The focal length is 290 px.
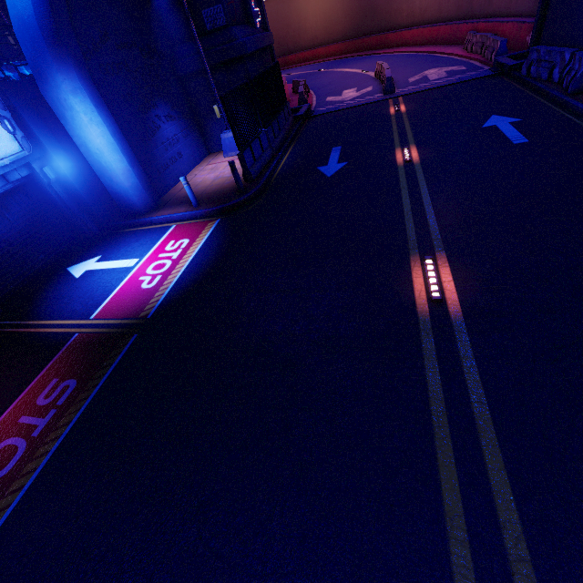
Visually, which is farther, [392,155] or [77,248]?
[77,248]

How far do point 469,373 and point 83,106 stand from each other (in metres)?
12.2

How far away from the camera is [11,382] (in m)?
6.15

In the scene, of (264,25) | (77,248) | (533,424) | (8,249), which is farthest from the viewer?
(264,25)

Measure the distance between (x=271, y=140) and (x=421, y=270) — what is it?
986 centimetres

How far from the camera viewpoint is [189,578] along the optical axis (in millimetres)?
3092

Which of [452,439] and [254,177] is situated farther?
[254,177]

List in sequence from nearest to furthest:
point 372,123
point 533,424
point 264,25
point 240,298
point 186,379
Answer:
point 533,424
point 186,379
point 240,298
point 372,123
point 264,25

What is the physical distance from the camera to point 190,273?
7.57m

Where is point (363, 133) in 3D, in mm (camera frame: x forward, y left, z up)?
(12500, -3066, 6777)

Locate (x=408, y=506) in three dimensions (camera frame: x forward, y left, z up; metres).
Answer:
(3.09, -1.24, -2.27)

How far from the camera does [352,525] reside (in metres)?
3.09

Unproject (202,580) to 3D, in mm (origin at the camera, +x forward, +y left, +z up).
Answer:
(3055, 931, -3031)

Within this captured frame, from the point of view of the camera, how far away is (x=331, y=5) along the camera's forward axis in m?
34.8

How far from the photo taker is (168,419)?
457cm

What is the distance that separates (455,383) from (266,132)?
1190cm

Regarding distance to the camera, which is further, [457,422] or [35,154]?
[35,154]

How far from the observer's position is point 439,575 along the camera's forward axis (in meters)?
2.68

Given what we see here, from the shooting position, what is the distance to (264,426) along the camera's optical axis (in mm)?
4102

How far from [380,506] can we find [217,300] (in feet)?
15.5

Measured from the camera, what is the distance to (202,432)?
14.0ft

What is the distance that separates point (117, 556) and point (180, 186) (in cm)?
1234

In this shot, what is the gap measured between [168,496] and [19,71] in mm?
12857
